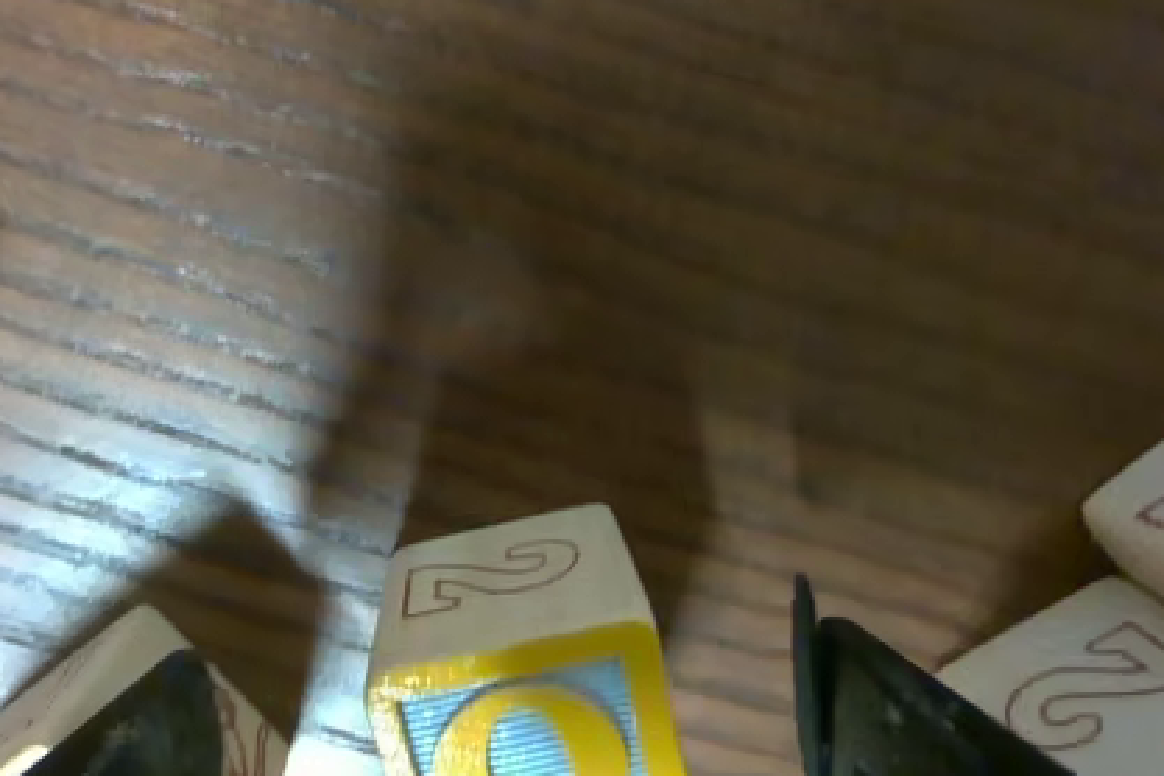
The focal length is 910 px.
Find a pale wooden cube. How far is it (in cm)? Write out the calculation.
Position in the image: (517, 690)
Opposite edges: (378, 742), (664, 679)
Apparent span = √((664 - 378)² + (742 - 679)²) = 293 px
Real span ≈ 2.9 cm
Depth = focal length · real span / apparent span = 910 · 2.9 / 293 = 9.0 cm
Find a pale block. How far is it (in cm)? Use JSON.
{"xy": [1106, 679], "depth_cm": 10.6}
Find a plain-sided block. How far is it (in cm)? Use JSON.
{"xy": [101, 668], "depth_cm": 10.8}
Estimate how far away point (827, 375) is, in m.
0.114
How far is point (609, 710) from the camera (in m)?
0.090
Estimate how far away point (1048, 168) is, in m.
0.109
